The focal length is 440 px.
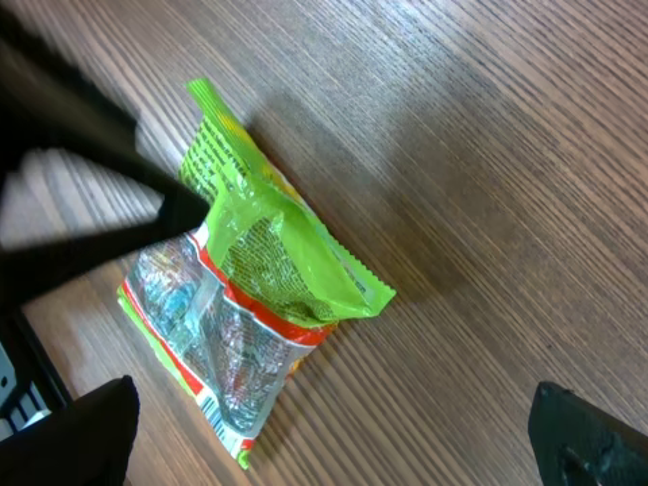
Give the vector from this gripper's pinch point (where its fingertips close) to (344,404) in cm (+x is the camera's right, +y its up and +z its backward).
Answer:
(0.9, -5.0, -13.4)

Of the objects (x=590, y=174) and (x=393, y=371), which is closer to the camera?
(x=590, y=174)

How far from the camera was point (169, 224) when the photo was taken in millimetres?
145

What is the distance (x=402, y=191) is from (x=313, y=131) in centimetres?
5.7

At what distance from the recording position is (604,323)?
0.17 m

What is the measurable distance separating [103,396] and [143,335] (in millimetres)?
228

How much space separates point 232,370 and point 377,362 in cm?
7.6

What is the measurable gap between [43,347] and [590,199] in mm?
387

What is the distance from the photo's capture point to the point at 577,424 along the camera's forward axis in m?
0.08

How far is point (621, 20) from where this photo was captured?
0.538 feet

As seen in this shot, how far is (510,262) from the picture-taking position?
0.19 m

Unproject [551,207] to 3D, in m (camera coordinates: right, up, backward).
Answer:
(0.094, 0.015, -0.179)

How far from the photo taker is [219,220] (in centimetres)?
21.8

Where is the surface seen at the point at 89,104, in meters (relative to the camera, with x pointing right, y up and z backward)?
(-0.078, 0.046, -0.147)

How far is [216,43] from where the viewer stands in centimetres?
25.2

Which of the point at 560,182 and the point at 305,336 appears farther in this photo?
the point at 305,336

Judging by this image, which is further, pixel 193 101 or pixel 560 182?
pixel 193 101

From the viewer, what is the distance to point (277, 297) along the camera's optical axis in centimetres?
20.8

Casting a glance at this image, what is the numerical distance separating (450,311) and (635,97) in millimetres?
113

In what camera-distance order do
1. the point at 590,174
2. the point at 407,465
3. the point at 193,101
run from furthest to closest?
the point at 193,101, the point at 407,465, the point at 590,174

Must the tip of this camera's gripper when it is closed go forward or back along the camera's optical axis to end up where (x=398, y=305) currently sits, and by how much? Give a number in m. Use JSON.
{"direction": "forward", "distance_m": 0.117}

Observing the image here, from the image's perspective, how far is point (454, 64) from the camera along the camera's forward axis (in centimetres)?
19.3

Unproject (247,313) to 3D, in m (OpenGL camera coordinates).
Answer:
(-0.038, -0.035, -0.219)

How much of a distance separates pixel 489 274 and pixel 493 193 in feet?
0.12

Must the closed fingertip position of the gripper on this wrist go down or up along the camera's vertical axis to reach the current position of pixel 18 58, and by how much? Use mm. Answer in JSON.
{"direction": "up", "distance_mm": 87}

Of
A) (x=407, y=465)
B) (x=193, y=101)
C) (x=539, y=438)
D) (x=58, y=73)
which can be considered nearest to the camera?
(x=539, y=438)

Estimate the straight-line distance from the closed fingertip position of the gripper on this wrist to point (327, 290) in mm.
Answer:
96
